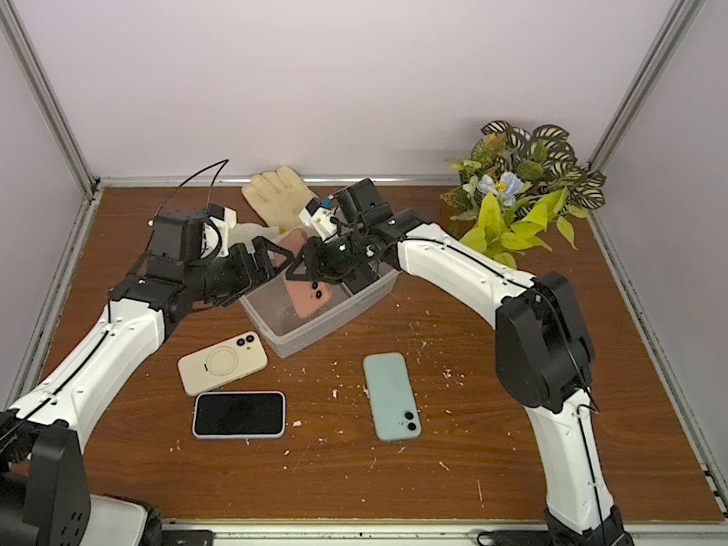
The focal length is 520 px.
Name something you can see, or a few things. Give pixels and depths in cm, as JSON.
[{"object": "cream magsafe case phone", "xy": [211, 369], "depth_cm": 93.2}, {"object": "mint green case phone", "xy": [393, 395], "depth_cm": 90.4}, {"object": "black screen lilac phone", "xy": [217, 416], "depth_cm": 89.1}, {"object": "artificial plant in vase", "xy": [516, 188], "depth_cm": 84.3}]
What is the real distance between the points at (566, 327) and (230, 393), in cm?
57.9
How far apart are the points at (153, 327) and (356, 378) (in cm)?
45.7
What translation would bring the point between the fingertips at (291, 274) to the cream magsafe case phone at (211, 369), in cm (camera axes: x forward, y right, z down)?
0.6, -14.3, 16.9
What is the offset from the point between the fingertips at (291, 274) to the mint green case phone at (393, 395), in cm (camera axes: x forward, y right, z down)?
-2.2, 17.6, 20.7
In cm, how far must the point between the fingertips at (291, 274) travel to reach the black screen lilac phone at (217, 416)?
27.1
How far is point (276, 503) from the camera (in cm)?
80.4
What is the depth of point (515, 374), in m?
0.573
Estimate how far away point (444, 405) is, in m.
0.894
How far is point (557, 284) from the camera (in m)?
0.574
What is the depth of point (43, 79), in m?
1.032
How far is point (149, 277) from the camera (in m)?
0.672
